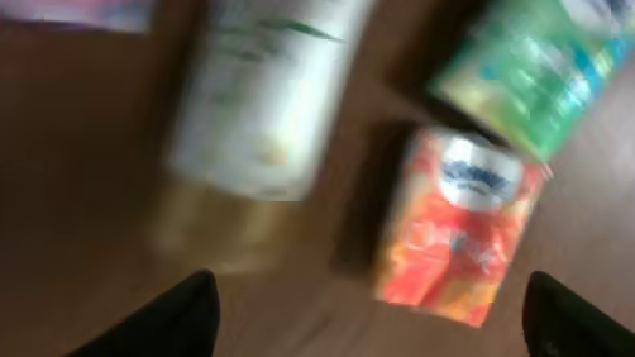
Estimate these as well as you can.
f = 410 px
[request] What's the grasp width for the orange pack? Measure in inches.
[reply] 2.1in
[request] Need the farther of the pale green plastic packet and the orange pack from the camera.
[reply] the orange pack
